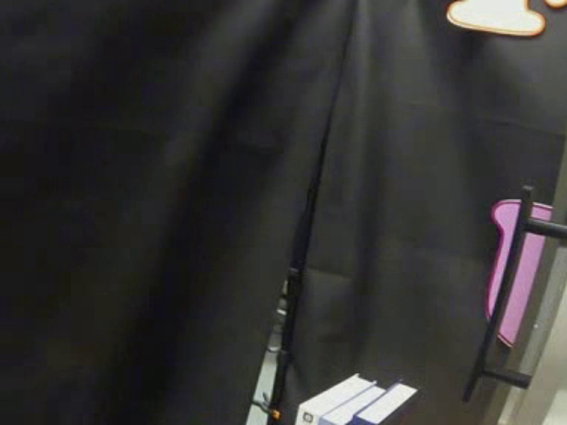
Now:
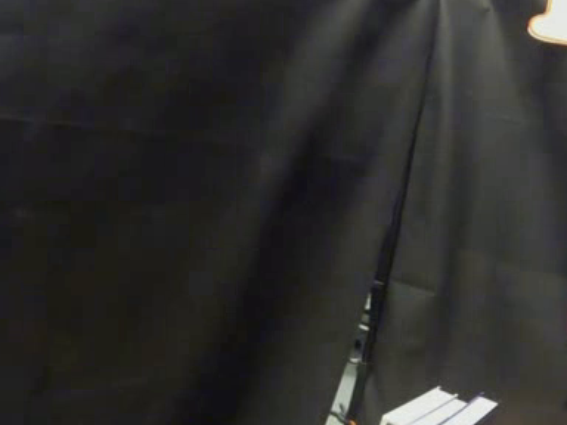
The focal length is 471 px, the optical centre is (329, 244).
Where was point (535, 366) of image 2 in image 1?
[452, 352]
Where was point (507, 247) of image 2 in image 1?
[422, 232]
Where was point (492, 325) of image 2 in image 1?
[409, 311]
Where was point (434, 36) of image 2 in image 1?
[352, 22]
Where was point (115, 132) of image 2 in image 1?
[22, 122]
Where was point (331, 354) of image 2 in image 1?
[250, 343]
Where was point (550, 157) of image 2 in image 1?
[465, 142]
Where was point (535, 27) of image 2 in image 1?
[455, 13]
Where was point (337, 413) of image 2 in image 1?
[260, 403]
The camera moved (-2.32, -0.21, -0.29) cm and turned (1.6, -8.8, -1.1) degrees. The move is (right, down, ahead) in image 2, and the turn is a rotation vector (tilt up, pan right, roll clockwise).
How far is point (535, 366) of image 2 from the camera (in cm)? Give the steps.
Same point in image 1: (452, 352)
Lens distortion: too large to triangulate
Estimated depth: about 74.1 cm
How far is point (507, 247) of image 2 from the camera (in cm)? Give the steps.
Same point in image 1: (422, 232)
Lens distortion: too large to triangulate
Estimated depth: about 75.4 cm
